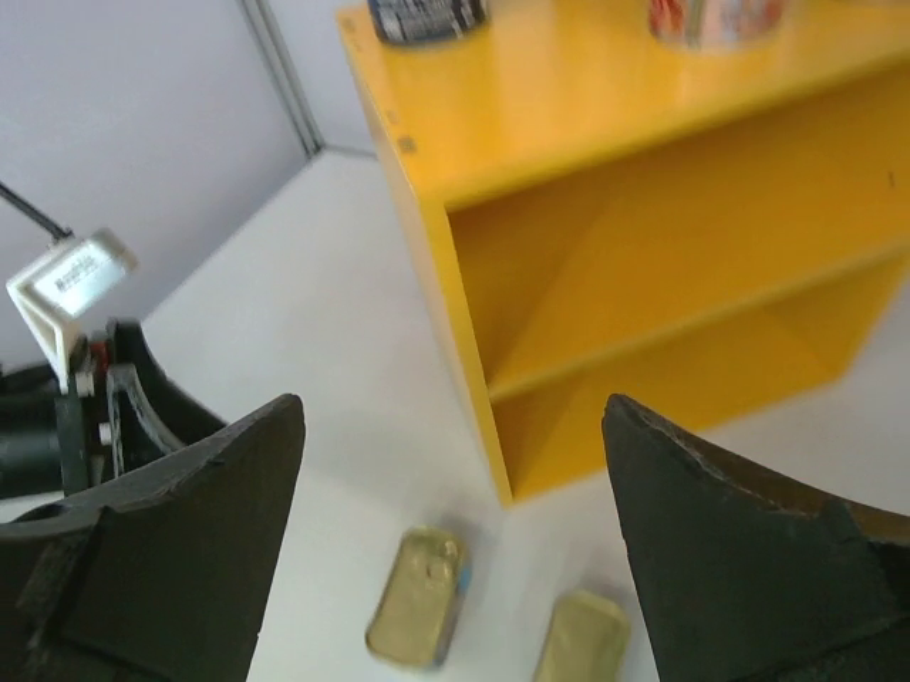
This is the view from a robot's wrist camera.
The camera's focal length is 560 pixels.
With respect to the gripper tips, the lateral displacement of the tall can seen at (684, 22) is 111 millimeters to the right.
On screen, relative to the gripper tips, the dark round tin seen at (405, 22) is higher.
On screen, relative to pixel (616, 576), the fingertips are higher.
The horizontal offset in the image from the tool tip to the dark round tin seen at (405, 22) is 27 millimeters to the left.
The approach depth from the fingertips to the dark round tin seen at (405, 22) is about 253 millimeters.
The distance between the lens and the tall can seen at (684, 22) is 265 millimeters.
